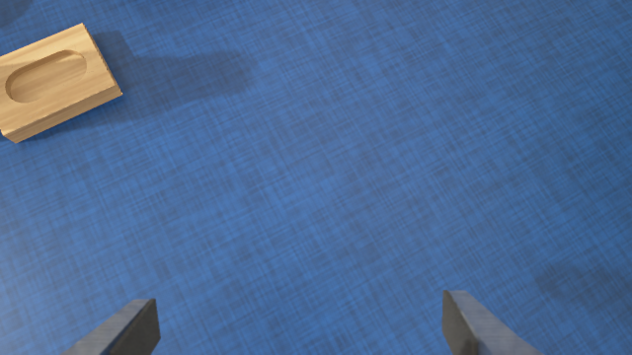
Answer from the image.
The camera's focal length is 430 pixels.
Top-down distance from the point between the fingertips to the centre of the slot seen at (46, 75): 211 millimetres
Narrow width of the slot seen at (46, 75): 26 millimetres
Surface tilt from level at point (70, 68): 0°
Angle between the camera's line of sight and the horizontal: 73°
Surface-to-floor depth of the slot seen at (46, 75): 6 millimetres
